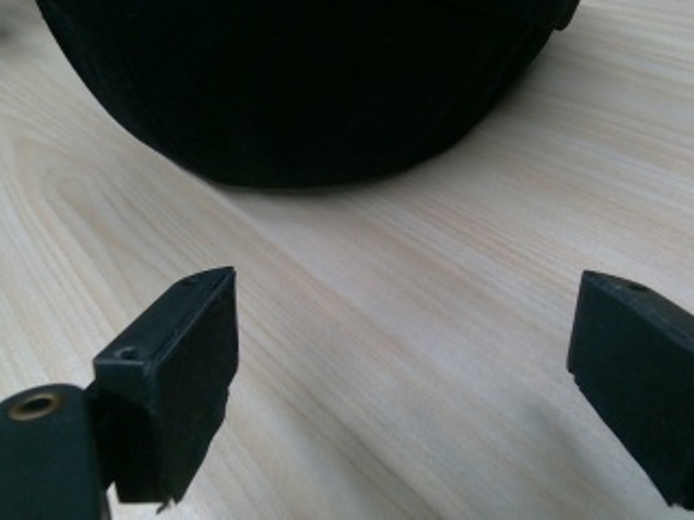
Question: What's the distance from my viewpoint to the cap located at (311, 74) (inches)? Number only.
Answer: 5.3

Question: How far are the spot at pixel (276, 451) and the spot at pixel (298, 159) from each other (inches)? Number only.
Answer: 3.5

